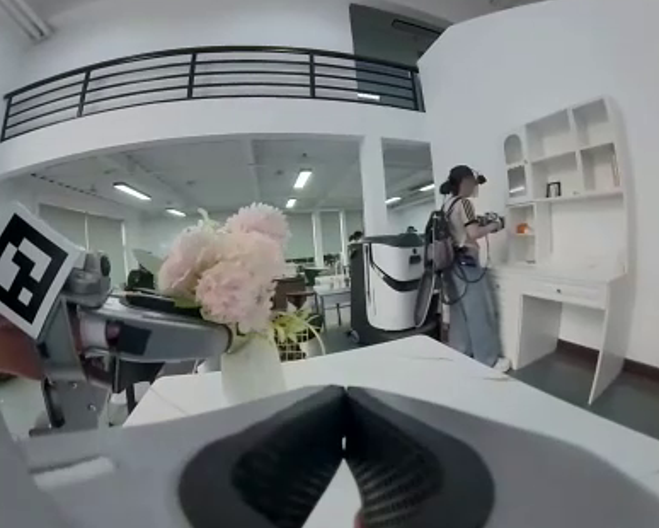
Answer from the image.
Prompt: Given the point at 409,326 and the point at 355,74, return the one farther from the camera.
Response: The point at 355,74 is further.

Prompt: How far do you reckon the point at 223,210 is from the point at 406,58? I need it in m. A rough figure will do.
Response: Straight line: 5.8 metres.

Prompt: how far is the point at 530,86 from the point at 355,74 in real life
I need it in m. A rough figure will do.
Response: Close to 2.4 metres.

